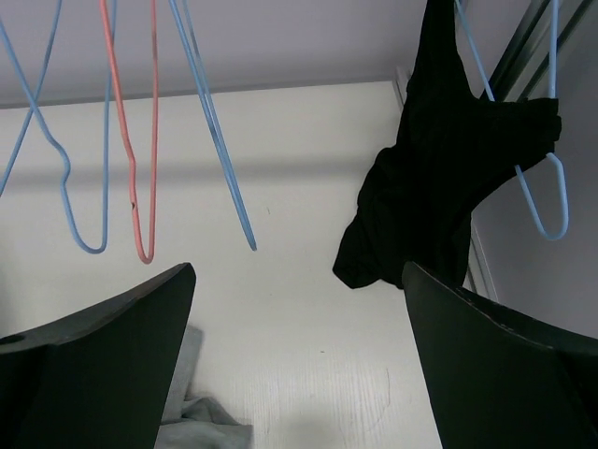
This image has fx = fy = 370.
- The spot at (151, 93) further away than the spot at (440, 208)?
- Yes.
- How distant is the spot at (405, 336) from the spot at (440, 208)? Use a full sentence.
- The estimated distance from the spot at (405, 336) to the spot at (440, 208) is 20 cm.
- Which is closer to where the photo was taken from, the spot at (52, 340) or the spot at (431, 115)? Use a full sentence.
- Between the spot at (431, 115) and the spot at (52, 340), the nearer to the camera turns out to be the spot at (52, 340).
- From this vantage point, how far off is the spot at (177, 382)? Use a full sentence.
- The photo places the spot at (177, 382) at a depth of 49 cm.
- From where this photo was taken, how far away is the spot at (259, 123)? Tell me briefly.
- The scene depth at the spot at (259, 123) is 71 cm.
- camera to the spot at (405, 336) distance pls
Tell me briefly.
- The scene depth at the spot at (405, 336) is 52 cm.
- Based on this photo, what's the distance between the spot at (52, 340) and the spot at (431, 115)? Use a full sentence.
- Measured point to point, the spot at (52, 340) and the spot at (431, 115) are 45 cm apart.
